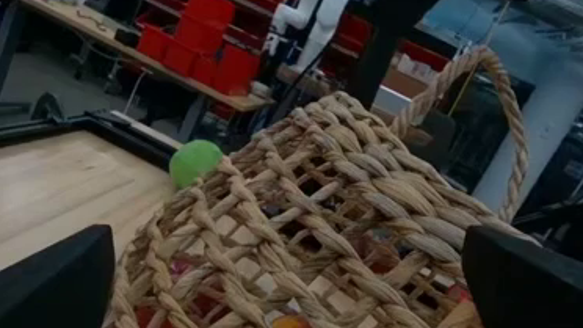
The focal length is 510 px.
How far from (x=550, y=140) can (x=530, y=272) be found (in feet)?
16.93

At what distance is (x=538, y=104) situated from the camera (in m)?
4.73

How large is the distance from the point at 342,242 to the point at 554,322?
0.334 feet

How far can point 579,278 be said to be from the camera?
0.08m

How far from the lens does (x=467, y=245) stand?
0.11 metres

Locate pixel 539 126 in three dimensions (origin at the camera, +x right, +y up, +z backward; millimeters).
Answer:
(2222, 339, -4733)

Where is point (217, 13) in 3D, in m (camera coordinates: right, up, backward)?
(-0.337, 0.673, -2.251)

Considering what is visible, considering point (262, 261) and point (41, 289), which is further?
point (262, 261)

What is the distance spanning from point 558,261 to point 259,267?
0.378 feet

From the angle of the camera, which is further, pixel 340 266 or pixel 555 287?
pixel 340 266

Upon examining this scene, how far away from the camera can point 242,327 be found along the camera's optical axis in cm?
16.9

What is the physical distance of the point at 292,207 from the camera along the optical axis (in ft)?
0.65

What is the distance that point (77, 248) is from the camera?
0.09m

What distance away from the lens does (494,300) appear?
9.9 cm

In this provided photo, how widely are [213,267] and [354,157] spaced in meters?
0.07

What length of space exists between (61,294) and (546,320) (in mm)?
79

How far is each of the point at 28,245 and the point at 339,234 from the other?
0.36 m

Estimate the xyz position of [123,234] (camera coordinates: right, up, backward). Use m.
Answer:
(-0.183, -0.076, -0.537)

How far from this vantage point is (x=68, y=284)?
0.268ft

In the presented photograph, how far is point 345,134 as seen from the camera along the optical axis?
219mm

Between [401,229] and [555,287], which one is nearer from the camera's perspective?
[555,287]
